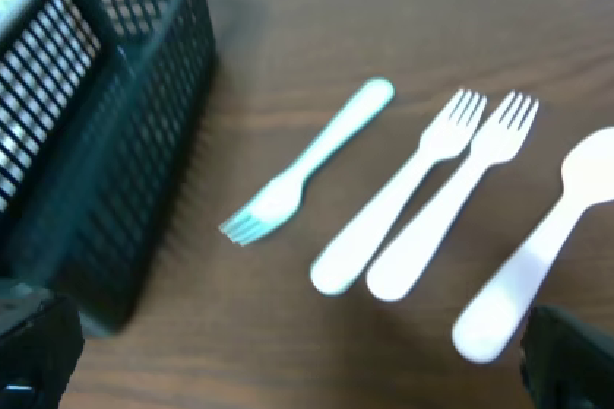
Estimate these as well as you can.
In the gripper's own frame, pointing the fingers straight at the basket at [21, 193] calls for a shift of 18.5 centimeters to the left and 7.7 centimeters down.
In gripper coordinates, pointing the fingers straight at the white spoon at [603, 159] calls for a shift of 17.1 centimeters to the right and 3.8 centimeters down.
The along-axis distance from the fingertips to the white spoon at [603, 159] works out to 17.3 centimeters.
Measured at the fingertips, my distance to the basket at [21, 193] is 28.5 centimeters.
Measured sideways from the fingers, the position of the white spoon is 17.1 centimeters to the right.
